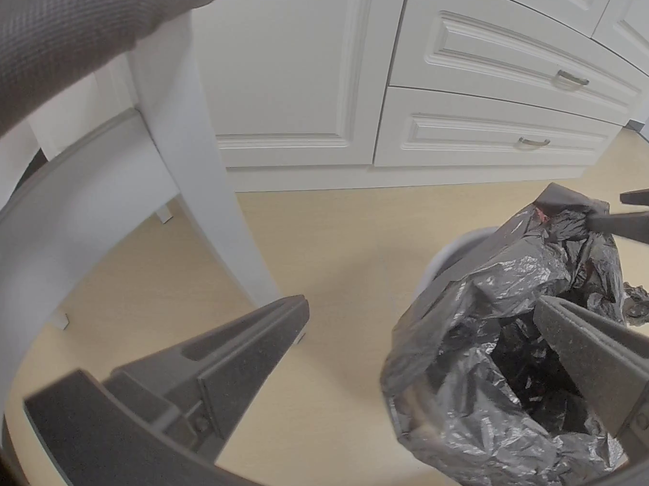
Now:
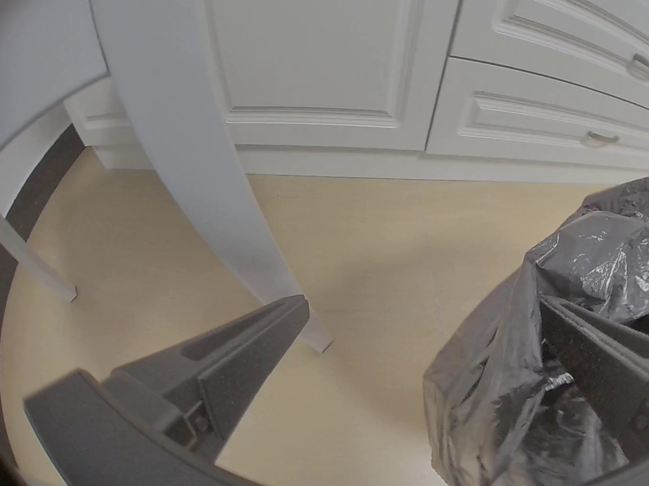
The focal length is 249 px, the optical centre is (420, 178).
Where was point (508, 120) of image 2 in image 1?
[444, 134]
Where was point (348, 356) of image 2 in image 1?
[320, 345]
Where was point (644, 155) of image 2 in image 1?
[578, 154]
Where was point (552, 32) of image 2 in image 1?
[479, 59]
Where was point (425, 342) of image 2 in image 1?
[382, 328]
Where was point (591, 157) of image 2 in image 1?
[525, 159]
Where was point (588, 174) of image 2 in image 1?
[525, 173]
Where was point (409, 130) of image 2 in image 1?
[357, 147]
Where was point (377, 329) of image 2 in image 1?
[341, 320]
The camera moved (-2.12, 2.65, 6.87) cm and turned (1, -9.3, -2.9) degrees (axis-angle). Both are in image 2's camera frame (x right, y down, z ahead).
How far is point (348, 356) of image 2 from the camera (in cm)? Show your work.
In image 1: (320, 345)
Lens distortion: too large to triangulate
Depth by eye ≈ 26.9 cm
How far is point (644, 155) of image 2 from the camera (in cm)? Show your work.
In image 1: (578, 154)
Lens distortion: too large to triangulate
Depth by eye ≈ 56.1 cm
